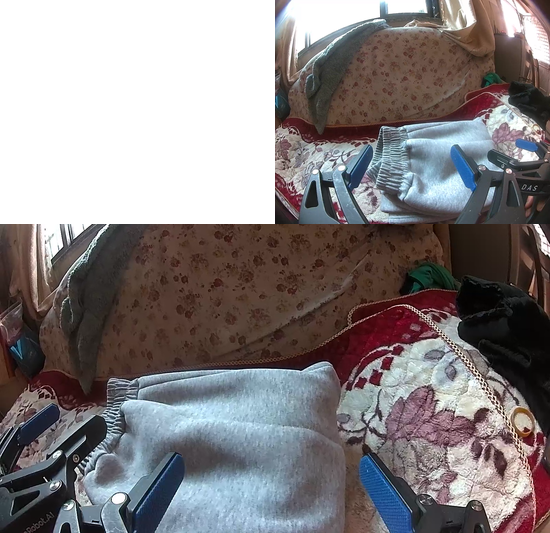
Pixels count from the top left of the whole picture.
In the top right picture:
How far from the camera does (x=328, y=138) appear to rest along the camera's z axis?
411 mm

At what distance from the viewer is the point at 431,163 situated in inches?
6.25

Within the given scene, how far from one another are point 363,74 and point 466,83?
541 mm

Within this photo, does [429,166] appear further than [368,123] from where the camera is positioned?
No

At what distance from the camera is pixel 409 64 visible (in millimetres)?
489

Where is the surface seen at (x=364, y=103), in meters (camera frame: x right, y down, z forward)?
(-0.225, -0.060, 0.467)

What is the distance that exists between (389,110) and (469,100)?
396 mm

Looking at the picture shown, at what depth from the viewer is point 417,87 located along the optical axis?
1.638ft

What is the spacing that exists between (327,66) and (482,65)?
94.4 centimetres

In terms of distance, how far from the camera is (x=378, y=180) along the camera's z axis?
119 millimetres

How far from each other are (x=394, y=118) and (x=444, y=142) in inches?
12.98

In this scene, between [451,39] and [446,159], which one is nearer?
[446,159]

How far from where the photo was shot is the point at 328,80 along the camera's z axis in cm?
41.1

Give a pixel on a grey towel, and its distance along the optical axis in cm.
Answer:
[332, 68], 40.6 cm

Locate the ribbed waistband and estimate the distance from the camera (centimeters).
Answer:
(391, 151), 17.3 centimeters

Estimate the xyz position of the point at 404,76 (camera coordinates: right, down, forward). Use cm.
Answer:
(-3.5, -19.6, 49.3)

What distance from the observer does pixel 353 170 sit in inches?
2.70

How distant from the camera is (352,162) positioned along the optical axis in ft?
0.254

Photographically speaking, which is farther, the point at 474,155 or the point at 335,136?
the point at 335,136
